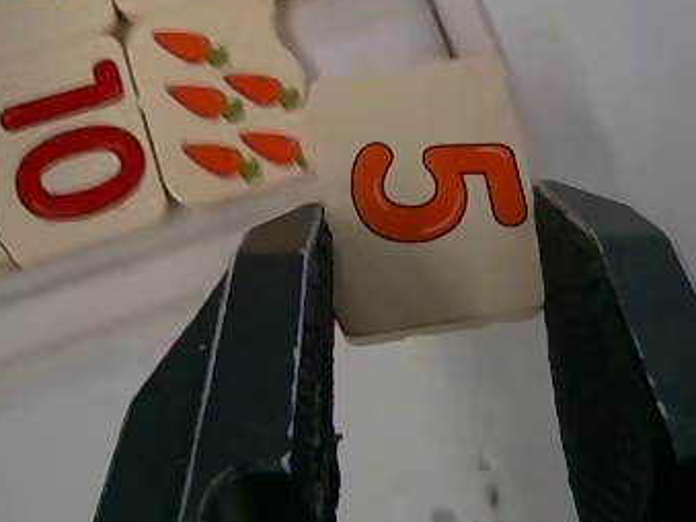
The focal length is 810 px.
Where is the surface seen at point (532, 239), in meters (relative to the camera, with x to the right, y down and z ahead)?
(0.022, -0.003, 0.098)

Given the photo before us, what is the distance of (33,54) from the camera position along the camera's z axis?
139 millimetres

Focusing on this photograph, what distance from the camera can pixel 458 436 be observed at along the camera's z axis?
0.139m

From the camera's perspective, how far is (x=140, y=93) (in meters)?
0.139

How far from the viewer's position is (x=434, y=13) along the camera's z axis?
0.488ft

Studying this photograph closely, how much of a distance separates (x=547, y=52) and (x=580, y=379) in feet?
0.279

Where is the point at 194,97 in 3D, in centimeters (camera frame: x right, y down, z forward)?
(-2.7, -2.9, 14.0)

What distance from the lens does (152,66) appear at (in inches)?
5.51

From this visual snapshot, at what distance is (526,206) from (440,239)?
1.2 centimetres

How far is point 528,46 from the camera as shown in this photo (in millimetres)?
150

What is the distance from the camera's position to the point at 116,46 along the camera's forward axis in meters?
0.140

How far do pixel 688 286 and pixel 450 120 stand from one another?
39 mm

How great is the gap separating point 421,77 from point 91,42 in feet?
0.224

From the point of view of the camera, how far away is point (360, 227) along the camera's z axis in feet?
0.327

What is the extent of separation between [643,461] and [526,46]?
10.1cm

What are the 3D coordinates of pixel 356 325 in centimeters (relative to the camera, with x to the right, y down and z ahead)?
(0.1, 0.8, 10.0)

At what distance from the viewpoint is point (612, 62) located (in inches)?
5.95
